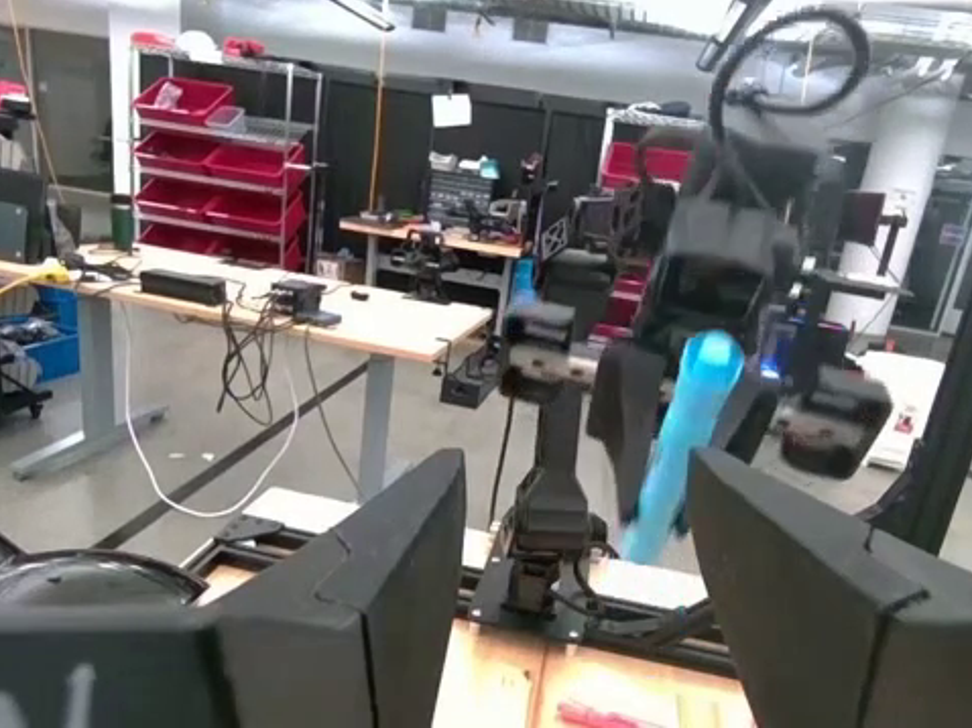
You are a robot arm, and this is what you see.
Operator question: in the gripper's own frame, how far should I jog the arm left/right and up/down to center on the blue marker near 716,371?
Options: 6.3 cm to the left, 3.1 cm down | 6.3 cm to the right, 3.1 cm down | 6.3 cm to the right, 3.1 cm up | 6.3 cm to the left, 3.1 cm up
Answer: 6.3 cm to the right, 3.1 cm down
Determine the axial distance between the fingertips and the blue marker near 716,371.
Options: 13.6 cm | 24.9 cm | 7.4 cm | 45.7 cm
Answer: 13.6 cm
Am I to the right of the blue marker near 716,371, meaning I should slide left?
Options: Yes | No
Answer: No
